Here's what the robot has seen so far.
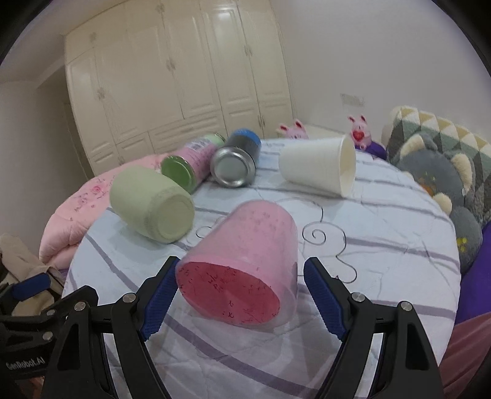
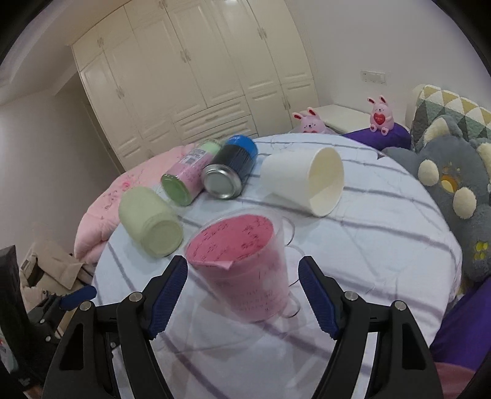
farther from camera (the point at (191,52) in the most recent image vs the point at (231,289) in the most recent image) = The point at (191,52) in the most recent image.
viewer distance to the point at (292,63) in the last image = 1.481 metres.
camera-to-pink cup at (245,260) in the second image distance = 0.094 metres.
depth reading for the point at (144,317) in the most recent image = 0.062 metres.
